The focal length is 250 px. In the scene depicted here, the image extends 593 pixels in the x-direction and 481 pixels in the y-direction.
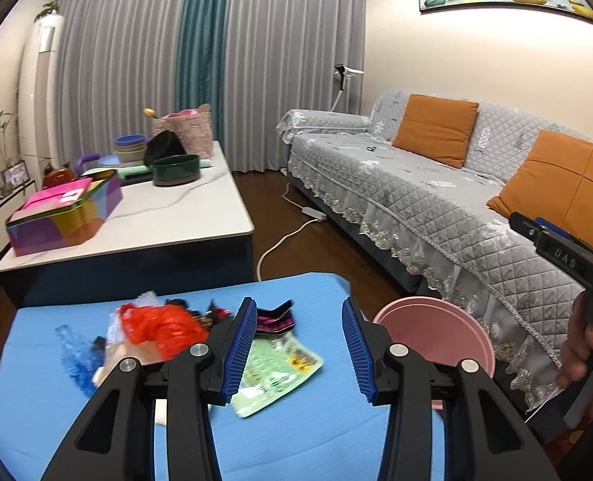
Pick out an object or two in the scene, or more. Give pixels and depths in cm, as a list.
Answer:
- blue table (261, 441): 19.4 cm
- green wrapper (279, 367): 27.8 cm
- white-topped low table (160, 216): 41.1 cm
- grey quilted sofa (422, 204): 67.1 cm
- pink bin (434, 333): 45.2 cm
- red plastic bag (160, 329): 21.8 cm

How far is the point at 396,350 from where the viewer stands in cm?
7.1

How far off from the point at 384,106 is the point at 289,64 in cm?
93.3

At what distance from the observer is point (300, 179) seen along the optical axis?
1602mm

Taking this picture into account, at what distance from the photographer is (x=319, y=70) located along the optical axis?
74.86 inches

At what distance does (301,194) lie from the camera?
5.568 feet

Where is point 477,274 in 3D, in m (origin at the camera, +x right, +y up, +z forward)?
(0.460, -0.086, 0.503)

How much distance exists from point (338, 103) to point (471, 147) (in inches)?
54.15

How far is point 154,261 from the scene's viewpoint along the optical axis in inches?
13.33

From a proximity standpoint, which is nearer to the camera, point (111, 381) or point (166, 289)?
point (111, 381)

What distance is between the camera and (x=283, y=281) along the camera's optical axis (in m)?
0.432

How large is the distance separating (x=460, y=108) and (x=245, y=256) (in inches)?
52.53

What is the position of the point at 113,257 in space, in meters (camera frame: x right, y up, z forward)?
(-0.286, -0.027, 0.309)

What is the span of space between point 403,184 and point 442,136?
675 mm

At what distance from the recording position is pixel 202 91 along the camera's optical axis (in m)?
1.673

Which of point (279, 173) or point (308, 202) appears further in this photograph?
point (279, 173)

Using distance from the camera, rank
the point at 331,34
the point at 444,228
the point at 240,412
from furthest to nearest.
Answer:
the point at 331,34, the point at 444,228, the point at 240,412

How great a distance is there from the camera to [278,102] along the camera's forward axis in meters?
1.949
